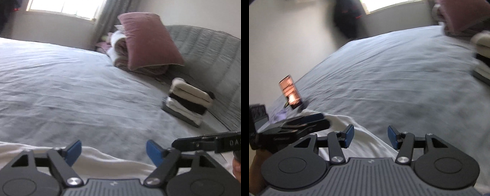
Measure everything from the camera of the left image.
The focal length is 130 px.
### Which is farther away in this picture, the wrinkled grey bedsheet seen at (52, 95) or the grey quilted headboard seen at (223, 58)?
grey quilted headboard

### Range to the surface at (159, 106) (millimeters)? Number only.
570

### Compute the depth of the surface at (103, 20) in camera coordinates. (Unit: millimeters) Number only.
2061

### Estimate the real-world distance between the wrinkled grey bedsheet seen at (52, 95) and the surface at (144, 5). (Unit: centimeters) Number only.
243.4

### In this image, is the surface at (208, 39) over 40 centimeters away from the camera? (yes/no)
Yes

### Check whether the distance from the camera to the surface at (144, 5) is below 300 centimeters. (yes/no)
Yes

